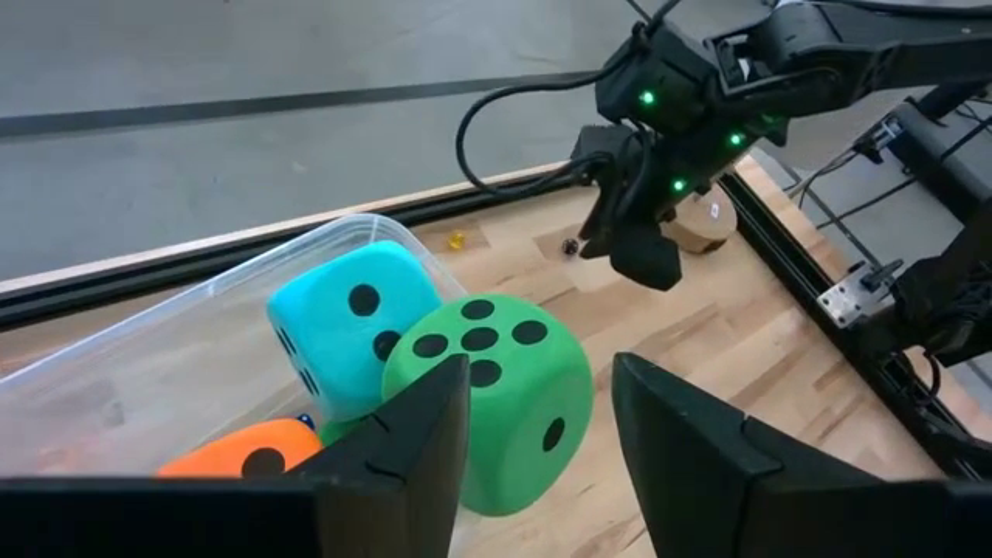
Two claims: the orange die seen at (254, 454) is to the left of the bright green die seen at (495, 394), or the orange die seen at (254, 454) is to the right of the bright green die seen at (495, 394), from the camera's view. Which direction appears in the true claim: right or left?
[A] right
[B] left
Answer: B
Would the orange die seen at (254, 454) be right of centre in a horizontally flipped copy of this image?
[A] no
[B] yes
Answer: B
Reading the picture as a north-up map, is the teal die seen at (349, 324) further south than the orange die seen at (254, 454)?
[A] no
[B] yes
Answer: A
